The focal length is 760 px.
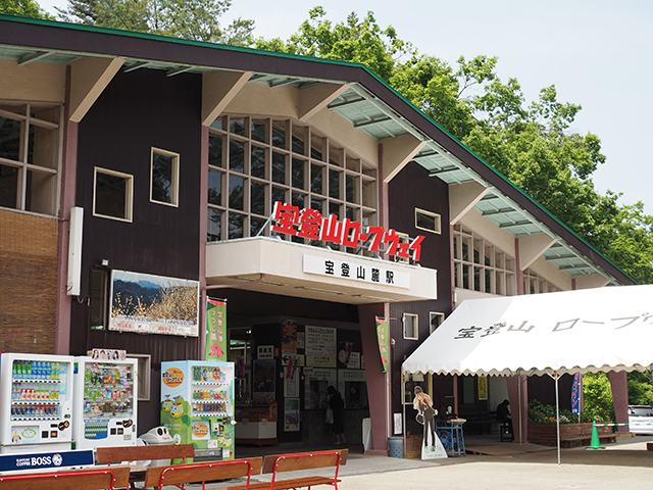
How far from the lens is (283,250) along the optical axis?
14.2m

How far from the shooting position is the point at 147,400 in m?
13.3

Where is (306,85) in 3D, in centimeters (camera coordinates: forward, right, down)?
(1689, -44, -355)

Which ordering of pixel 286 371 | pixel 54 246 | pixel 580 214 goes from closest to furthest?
pixel 54 246 < pixel 286 371 < pixel 580 214

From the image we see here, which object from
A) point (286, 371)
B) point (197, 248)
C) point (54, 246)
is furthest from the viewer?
point (286, 371)

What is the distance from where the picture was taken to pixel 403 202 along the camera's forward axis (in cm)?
2009

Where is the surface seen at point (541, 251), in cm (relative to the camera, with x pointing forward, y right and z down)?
(2427, 686, 21)

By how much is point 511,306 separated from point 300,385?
6.37 meters

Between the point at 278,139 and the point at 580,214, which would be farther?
the point at 580,214

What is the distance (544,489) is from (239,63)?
896 centimetres

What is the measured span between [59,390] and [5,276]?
77.2 inches

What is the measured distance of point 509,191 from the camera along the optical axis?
21297mm

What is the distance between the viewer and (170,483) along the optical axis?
28.7 feet

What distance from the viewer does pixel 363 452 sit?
63.2 ft

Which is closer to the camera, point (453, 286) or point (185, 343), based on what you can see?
point (185, 343)

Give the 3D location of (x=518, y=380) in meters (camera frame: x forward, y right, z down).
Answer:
(20.91, 5.29, 3.72)

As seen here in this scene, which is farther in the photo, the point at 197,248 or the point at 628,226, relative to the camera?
the point at 628,226

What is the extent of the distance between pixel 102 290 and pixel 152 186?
2246 mm

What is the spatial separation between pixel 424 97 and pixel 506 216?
16147mm

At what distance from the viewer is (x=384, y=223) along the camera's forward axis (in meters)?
19.1

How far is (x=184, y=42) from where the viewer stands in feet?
41.5

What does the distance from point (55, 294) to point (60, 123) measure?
289 cm

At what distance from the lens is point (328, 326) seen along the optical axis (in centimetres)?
2283
